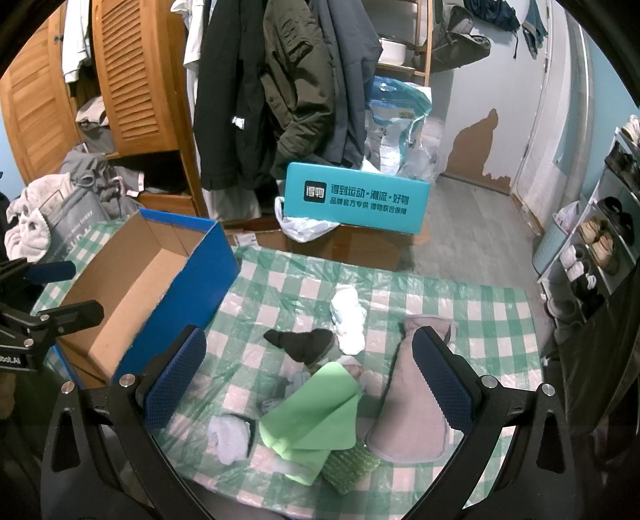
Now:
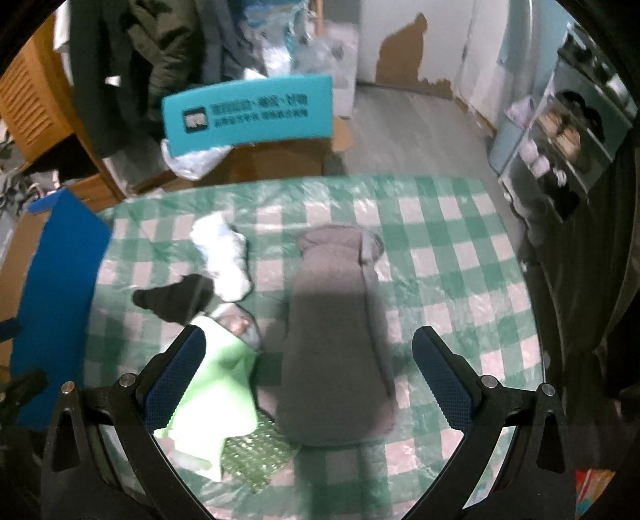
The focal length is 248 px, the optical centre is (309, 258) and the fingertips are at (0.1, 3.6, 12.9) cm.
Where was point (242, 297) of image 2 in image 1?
[358, 353]
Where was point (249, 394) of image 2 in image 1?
[354, 421]
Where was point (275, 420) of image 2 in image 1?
[365, 441]
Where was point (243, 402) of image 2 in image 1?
[349, 426]
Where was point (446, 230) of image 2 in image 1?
[494, 327]
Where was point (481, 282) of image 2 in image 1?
[511, 366]
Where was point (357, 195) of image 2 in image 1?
[442, 294]
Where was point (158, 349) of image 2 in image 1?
[277, 379]
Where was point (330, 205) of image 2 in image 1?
[423, 298]
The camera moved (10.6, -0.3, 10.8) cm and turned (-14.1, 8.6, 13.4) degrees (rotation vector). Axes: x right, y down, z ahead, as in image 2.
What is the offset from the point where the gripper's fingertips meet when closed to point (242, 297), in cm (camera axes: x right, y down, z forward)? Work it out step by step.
Match in image 1: (358, 353)
Lens distortion: too large to triangulate
Estimated depth ≈ 24.7 cm
Right of the camera ≈ -6.9 cm
Down from the camera ≈ 3.9 cm
Offset = (right, down, depth) - fingertips = (-6.9, 3.9, 24.7) - (0.1, 3.6, 12.9) = (-7.0, 0.3, 11.8) cm
Between the fingers? no
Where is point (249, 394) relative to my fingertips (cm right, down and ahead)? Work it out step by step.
Match in image 1: (354, 421)
Lens distortion: too large to triangulate
Estimated depth ≈ 19.5 cm
Right of the camera ≈ -5.4 cm
Down from the camera ≈ 12.2 cm
Offset = (right, down, depth) - fingertips = (-5.4, 12.2, 19.5) - (0.1, 3.6, 12.9) = (-5.5, 8.6, 6.6) cm
Between the fingers? no
